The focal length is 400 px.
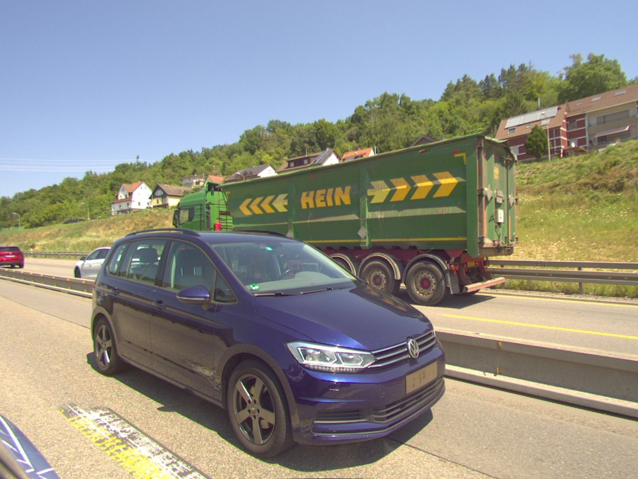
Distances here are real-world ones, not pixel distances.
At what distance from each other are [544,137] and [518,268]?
302 cm

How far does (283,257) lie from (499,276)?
5.89 metres

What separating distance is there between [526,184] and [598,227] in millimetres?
19666

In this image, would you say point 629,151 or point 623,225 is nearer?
point 623,225

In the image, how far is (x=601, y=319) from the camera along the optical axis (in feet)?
23.7

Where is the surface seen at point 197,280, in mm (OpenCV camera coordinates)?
(-1777, 578, 5862)

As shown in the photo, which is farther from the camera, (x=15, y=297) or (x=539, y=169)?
(x=15, y=297)

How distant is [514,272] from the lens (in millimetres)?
9684

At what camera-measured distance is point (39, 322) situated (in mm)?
8013

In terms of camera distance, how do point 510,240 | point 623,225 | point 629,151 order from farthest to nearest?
point 629,151, point 623,225, point 510,240

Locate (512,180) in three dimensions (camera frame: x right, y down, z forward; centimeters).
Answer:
(389, -115, 791)

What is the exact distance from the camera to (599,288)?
10.5 metres

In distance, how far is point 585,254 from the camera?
17919 mm

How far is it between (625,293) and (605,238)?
1221 centimetres

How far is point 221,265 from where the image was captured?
503 cm

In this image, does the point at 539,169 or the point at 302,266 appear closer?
the point at 302,266

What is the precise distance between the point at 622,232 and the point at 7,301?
27.0 meters

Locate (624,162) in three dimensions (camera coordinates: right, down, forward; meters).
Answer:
(24.38, -5.95, 31.17)

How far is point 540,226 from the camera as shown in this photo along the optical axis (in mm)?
8682

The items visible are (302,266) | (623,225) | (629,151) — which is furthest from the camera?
(629,151)

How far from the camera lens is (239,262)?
5305 millimetres

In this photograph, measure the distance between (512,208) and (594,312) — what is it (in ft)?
9.01

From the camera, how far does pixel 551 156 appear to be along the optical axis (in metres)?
9.67
